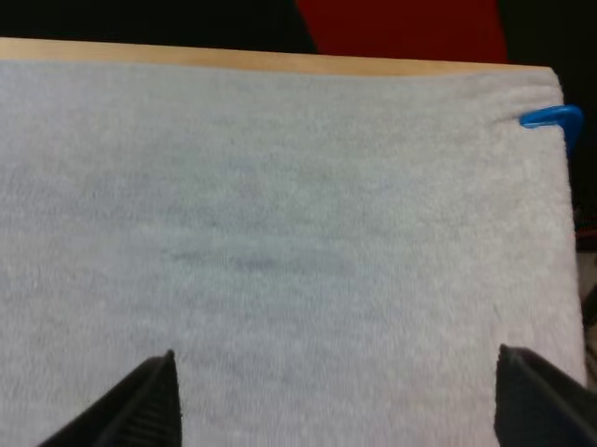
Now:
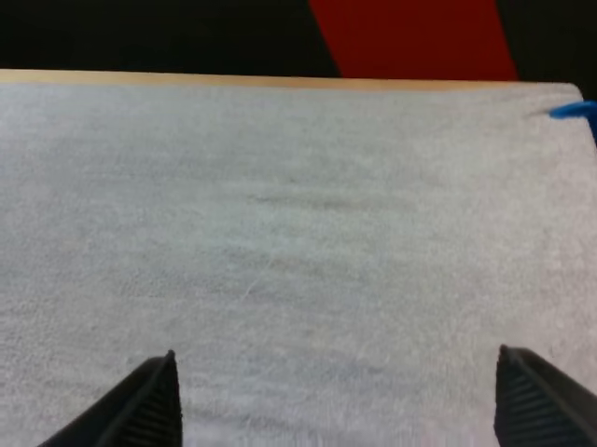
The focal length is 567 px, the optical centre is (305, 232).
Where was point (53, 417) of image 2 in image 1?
out of view
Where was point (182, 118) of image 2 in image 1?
[87, 118]
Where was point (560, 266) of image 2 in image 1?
hidden
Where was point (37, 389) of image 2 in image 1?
out of view
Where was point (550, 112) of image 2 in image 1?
[521, 118]
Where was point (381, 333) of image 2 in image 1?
out of view
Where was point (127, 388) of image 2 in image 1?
on the gripper
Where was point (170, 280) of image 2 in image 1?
[67, 380]
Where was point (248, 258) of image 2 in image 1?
[158, 347]
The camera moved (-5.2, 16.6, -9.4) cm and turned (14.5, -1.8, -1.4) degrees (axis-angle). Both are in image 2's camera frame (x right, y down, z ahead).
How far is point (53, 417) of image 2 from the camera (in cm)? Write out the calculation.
Same point in image 1: out of view, so can't triangulate
Depth: about 38.8 cm
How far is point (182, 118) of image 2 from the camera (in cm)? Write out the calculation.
Same point in image 1: (87, 118)
Lens distortion: small
Without the rotation = (87, 118) rotated by (-14.5, 1.8, 1.4) degrees = (112, 259)
Shift in y = 259 - 118 = 141 px
Pixels from centre = 259 - 232 = 27 px
Depth = (focal length * move down - pixels from centre * move ahead) / shift = (567 * 16.6 - 27 * (-9.4)) / 141 = (9412.2 - (-253.8)) / 141 = 9666 / 141 = 68.6 cm
